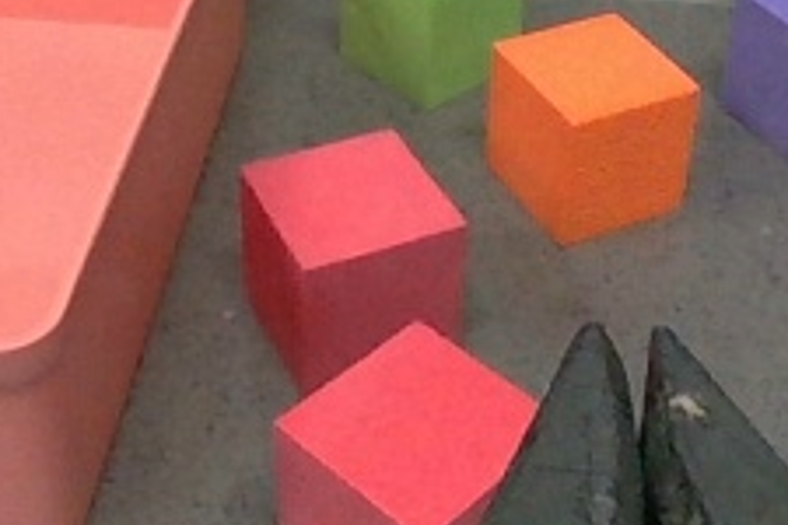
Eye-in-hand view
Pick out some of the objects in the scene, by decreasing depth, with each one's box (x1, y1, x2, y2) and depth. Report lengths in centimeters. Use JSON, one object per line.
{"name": "orange cube", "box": [487, 14, 700, 245], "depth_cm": 52.1}
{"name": "pink cube", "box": [242, 130, 469, 392], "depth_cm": 45.3}

